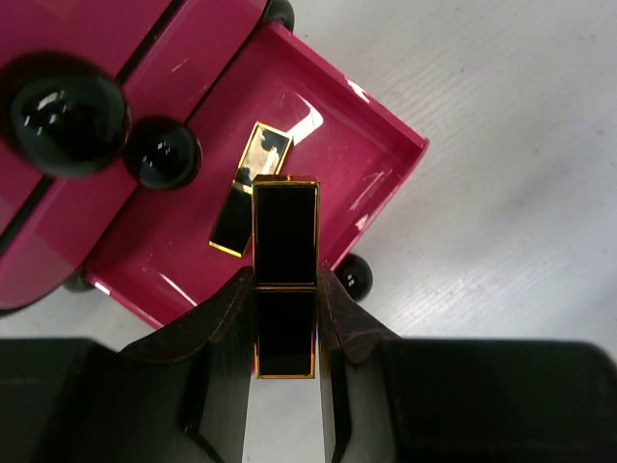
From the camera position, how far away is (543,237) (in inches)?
9.21

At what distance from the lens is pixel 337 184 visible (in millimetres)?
231

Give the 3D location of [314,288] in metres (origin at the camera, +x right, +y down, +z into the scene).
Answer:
(0.005, 0.019, 0.133)

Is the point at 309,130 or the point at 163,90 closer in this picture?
the point at 163,90

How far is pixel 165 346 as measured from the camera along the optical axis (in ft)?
0.240

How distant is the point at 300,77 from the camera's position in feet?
0.733

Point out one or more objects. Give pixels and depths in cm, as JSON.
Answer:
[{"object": "open pink bottom drawer", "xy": [376, 159], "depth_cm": 23.0}, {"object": "black-and-gold lipstick case", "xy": [286, 242], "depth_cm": 12.8}]

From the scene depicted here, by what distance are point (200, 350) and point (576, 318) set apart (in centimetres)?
25.4

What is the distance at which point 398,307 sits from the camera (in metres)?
0.241

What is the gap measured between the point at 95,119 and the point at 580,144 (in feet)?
0.866

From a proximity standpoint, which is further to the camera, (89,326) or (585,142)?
(89,326)

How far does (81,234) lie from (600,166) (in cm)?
29.0

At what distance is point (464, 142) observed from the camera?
0.771 feet

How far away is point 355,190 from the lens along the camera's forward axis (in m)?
0.232

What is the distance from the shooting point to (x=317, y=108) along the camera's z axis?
22.8 centimetres

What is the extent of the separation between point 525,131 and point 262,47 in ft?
0.550

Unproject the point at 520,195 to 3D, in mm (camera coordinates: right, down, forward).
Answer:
(136, -25, 234)
